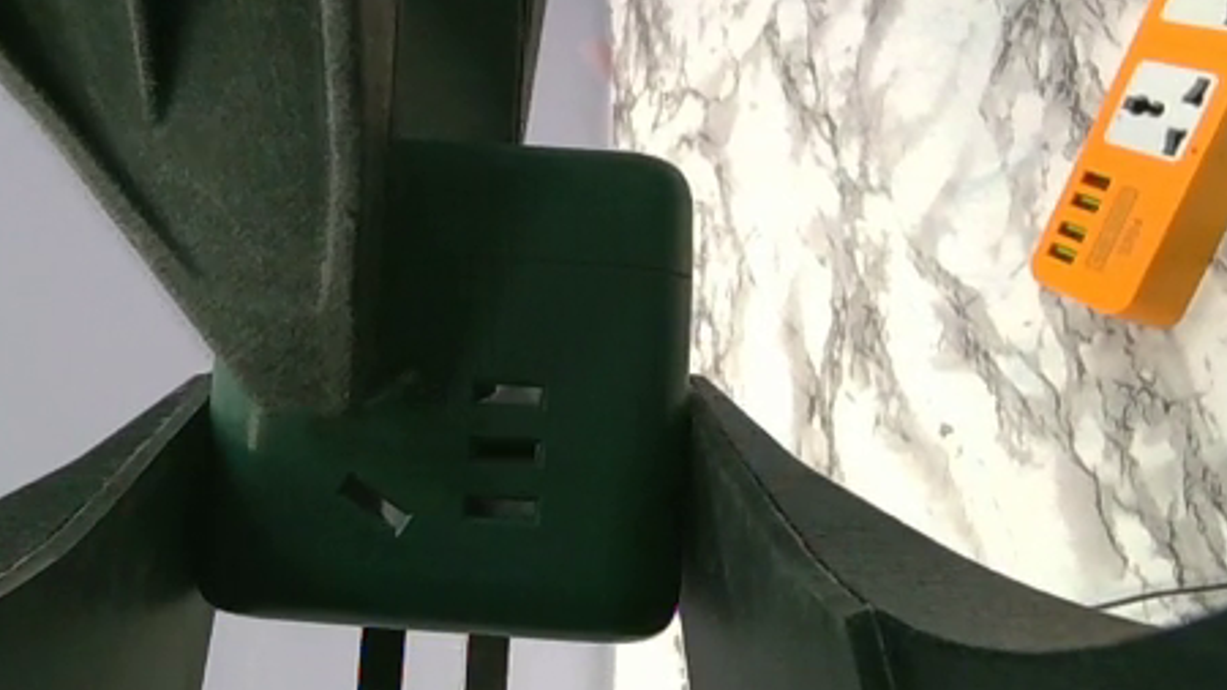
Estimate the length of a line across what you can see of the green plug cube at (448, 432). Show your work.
Physical size ≈ 5.5 cm
Opposite edges: (437, 631), (465, 144)
Size in pixels = √((465 − 437)² + (631 − 144)²) = 488 px
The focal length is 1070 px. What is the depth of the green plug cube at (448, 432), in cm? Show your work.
Distance from the camera = focal length × physical size / size in pixels = 1070 × 5.5 / 488 = 12.1 cm
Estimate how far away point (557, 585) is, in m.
0.118
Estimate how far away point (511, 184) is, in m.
0.125
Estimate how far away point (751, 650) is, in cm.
9.5
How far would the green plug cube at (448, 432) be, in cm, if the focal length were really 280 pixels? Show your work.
Distance from the camera = focal length × physical size / size in pixels = 280 × 5.5 / 488 = 3.2 cm
